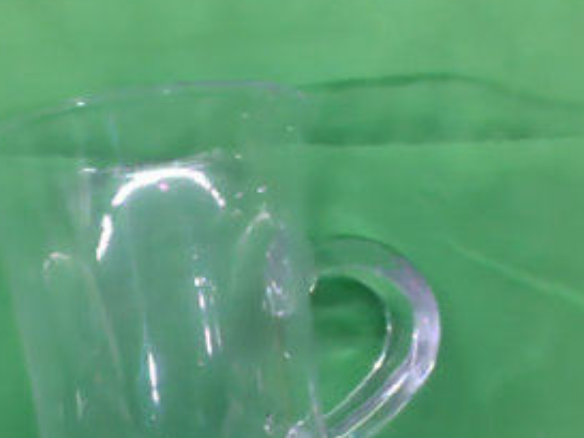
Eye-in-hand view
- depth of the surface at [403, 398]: 28.7 cm
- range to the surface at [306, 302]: 28.9 cm
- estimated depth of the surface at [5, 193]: 28.7 cm
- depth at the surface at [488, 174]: 30.2 cm
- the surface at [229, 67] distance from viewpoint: 30.1 cm
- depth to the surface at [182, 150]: 29.2 cm
